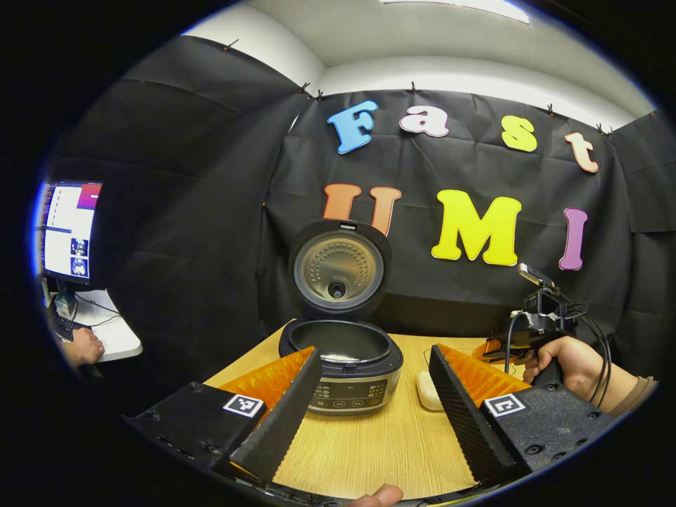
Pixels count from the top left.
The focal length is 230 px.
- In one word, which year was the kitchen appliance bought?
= Unknown
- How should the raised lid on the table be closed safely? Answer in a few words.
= Push it down gently until it latches.
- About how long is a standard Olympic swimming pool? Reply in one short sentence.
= An Olympic swimming pool is 50 metres long.
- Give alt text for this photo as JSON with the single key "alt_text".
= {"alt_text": "Fisheye view past two orange and black gripper jaws toward an open rice cooker on a wooden table, with colourful letters on a black backdrop."}
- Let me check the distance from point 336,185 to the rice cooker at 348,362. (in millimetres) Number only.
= 757
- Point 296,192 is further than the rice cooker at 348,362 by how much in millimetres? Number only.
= 607
